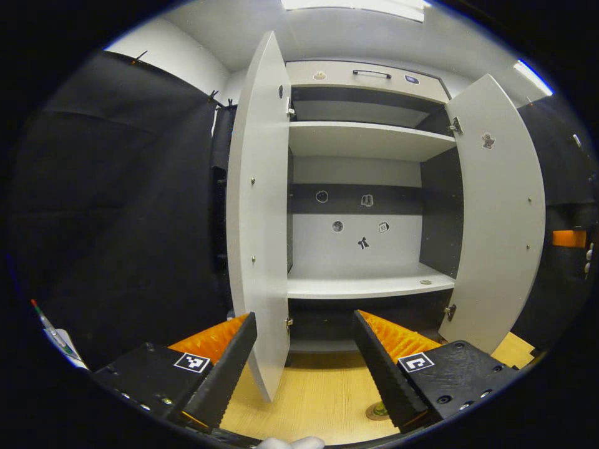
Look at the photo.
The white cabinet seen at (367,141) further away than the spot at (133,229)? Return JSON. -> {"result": false}
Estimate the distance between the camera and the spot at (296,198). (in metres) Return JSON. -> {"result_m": 0.674}
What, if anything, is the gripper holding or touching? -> Nothing.
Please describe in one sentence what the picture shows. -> The picture shows a wide-angle view of an open, light-coloured cabinet with two doors and several stickers, with the black and orange fingers of a gripper in the foreground and dark fabric to the left.
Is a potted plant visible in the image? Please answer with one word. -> No
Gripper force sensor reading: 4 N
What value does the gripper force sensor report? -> 4 N
